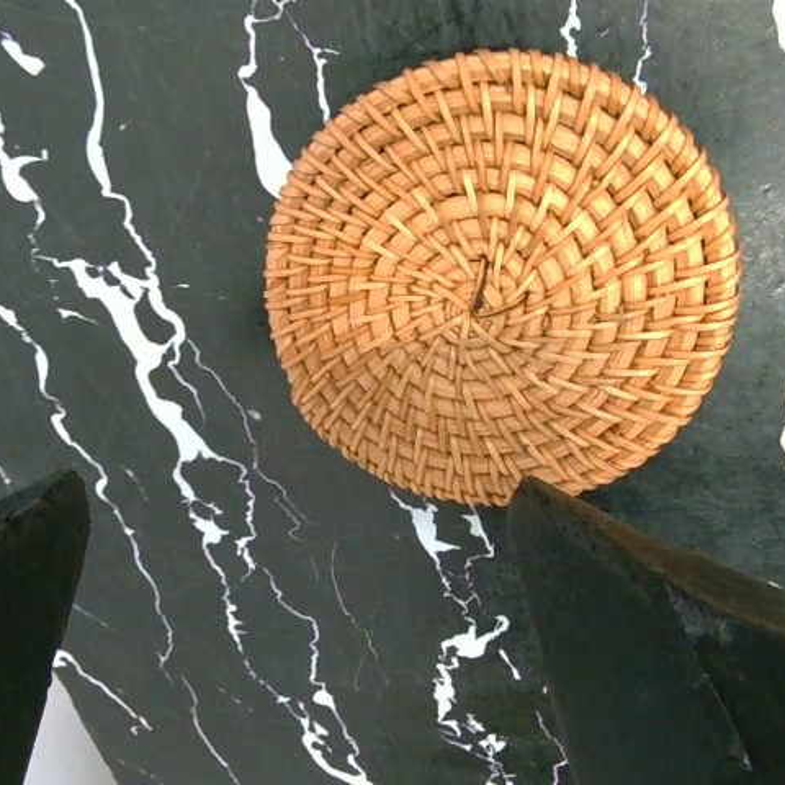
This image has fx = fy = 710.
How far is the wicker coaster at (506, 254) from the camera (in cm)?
14.1
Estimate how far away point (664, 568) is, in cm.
9.0
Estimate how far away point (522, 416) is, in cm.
15.5
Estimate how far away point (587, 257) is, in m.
0.136
